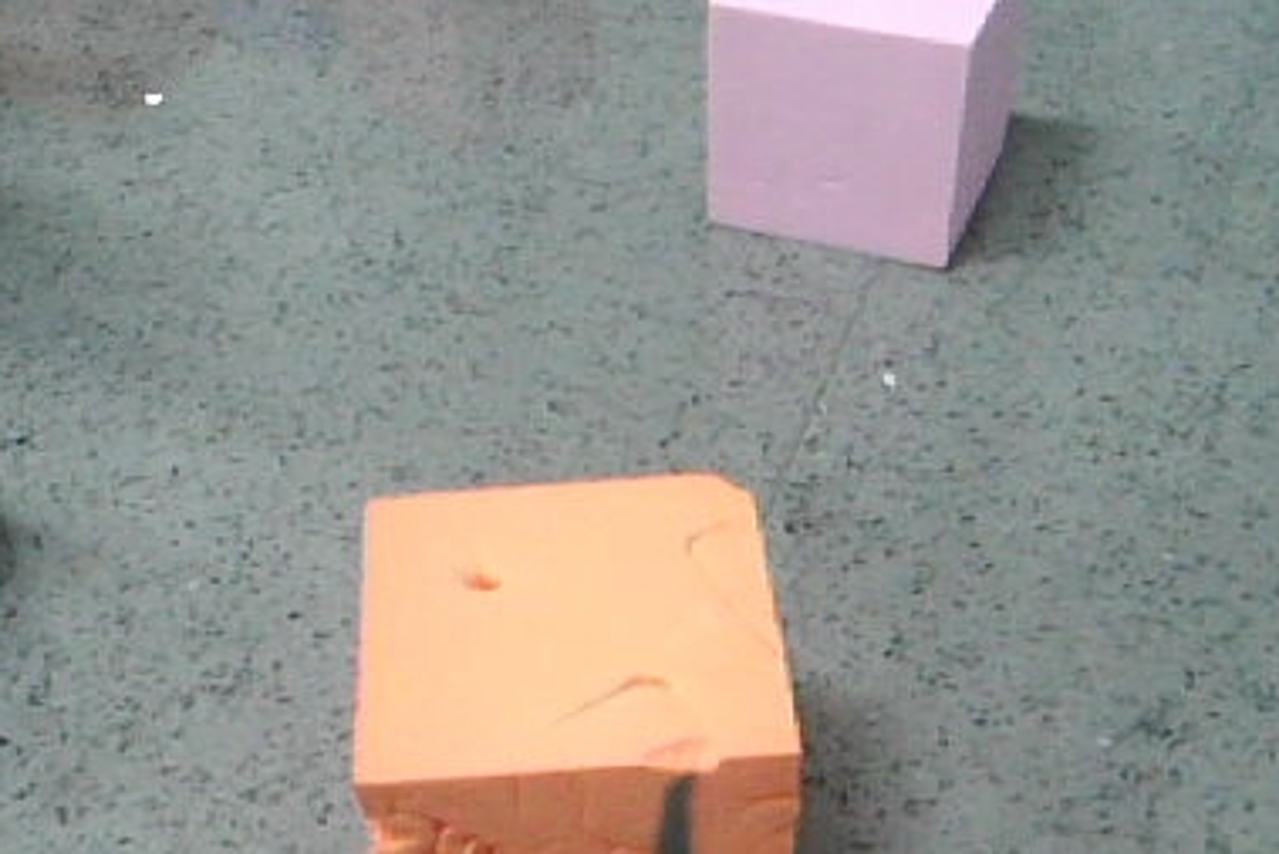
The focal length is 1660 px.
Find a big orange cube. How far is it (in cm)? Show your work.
Position in the image: (575, 727)
Edges: (355, 756), (799, 716)
Span in pixels = sqrt((799 - 355)^2 + (756 - 716)^2) = 446 px
True span ≈ 6.3 cm
Depth = focal length * true span / span in pixels = 1660 * 6.3 / 446 = 23.4 cm
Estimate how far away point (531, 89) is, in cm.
47.5
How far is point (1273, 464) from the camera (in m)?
0.35
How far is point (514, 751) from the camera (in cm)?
23.2
